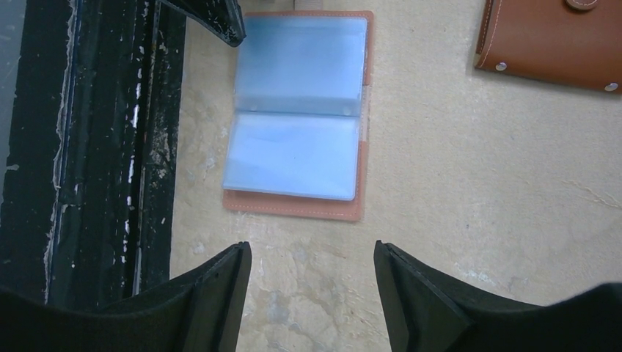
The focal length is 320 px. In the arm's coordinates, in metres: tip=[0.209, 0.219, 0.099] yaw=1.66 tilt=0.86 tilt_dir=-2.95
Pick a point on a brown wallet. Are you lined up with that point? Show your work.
Brown wallet: at (549, 40)
Where the gripper would land if lowered straight down: (326, 242)
Offset right in the image ≈ 0.155 m
Offset up in the image ≈ 0.136 m
Image right, in the arm's axes = (cos(yaw), sin(yaw)) = (cos(1.66), sin(1.66)) = (-0.089, 0.996)
Image up, in the arm's axes = (-sin(yaw), cos(yaw)) = (-0.996, -0.089)
Move = offset right × image right + offset up × image up = 0.155 × (-0.089, 0.996) + 0.136 × (-0.996, -0.089) = (-0.149, 0.142) m
Goal = tip + move = (0.209, 0.219) + (-0.149, 0.142) = (0.060, 0.361) m
Distance to move = √((-0.149)² + 0.142²) = 0.206 m
Lined up (within 0.02 m)? 0.206 ≥ 0.02, so no
